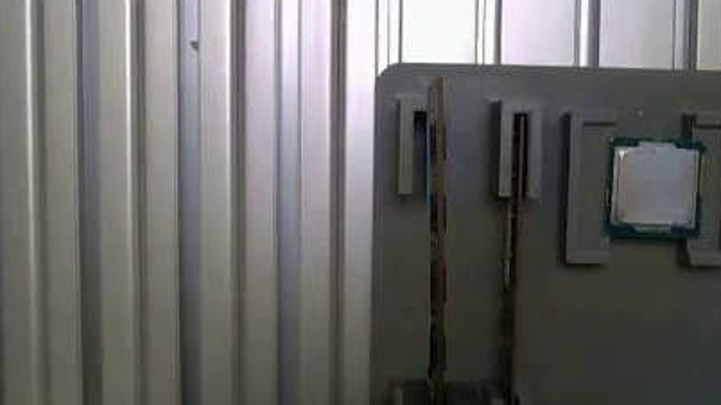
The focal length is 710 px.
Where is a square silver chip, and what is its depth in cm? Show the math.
Position in the image: (653, 172)
Opposite edges: (652, 231), (658, 142)
Span in the image = sqrt((658 - 652)**2 + (231 - 142)**2) = 89 px
Physical span ~ 3.4 cm
Distance from the camera = focal length * physical span / span in the image = 710 * 3.4 / 89 = 27.1 cm
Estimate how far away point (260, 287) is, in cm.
28.4
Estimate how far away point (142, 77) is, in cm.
28.0
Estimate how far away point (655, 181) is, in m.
0.266
